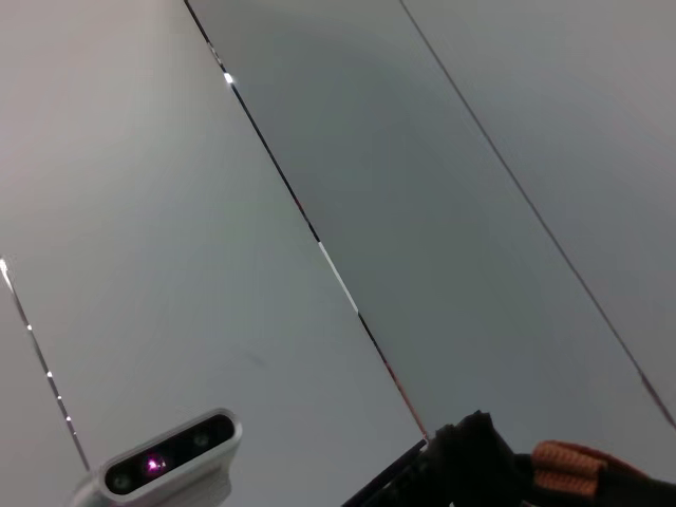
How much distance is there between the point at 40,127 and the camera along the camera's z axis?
0.901 metres

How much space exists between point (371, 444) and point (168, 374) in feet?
0.918

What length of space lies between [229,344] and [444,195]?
0.363 metres

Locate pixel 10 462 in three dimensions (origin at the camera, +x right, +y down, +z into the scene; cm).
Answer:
(-38.2, 23.7, 73.7)

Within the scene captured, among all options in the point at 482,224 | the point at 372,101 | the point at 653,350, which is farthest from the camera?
the point at 372,101

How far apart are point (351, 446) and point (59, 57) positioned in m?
0.697

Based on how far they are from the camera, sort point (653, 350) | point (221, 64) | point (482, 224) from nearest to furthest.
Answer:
point (653, 350)
point (482, 224)
point (221, 64)

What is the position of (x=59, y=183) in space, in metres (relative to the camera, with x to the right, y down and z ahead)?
(-0.388, -0.098, 0.877)

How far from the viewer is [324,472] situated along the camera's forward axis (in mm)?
822

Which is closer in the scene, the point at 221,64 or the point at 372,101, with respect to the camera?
the point at 372,101

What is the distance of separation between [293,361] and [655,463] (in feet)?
1.505

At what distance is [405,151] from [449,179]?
7.0cm

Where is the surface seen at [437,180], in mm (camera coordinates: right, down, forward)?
(97, -79, 669)

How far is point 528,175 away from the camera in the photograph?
1.845 ft

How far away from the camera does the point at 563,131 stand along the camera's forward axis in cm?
51.5

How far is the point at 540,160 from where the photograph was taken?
1.791 feet

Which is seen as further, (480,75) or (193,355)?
(193,355)

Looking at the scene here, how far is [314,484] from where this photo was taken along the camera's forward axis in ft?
2.669

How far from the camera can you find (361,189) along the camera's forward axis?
800 millimetres

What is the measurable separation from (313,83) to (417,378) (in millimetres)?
405

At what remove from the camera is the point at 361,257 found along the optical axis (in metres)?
0.858

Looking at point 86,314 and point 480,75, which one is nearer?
point 480,75

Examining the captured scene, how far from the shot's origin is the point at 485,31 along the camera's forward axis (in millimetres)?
547
